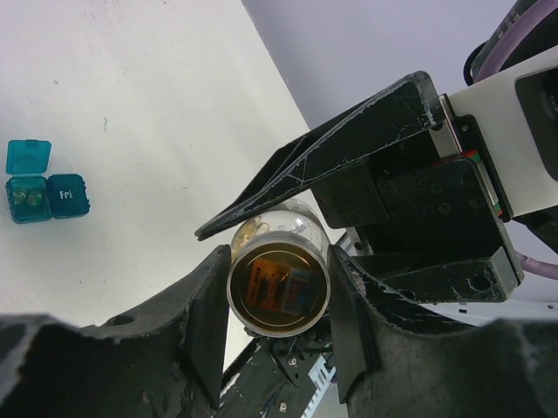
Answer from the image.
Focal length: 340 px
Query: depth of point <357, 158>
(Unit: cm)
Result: 14.3 cm
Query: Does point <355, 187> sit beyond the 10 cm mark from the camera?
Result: yes
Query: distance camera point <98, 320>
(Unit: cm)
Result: 31.3 cm
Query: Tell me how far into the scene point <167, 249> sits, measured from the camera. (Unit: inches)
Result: 15.0 in
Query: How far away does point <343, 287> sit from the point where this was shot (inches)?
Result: 4.1 in
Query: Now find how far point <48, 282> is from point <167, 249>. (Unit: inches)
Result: 4.6 in
